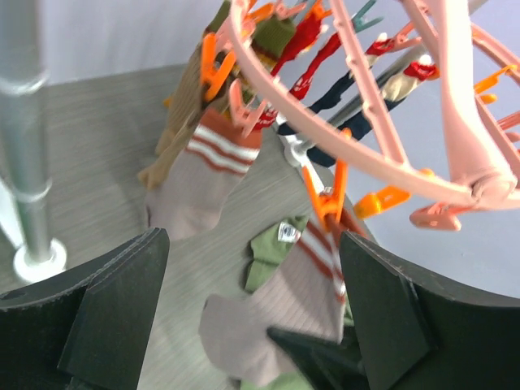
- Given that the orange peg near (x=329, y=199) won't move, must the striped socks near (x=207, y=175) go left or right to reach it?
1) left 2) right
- 2)
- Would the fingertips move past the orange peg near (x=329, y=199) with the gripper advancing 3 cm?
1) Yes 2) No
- 2)
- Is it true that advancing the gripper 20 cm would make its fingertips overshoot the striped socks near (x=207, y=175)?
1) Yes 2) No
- 1)
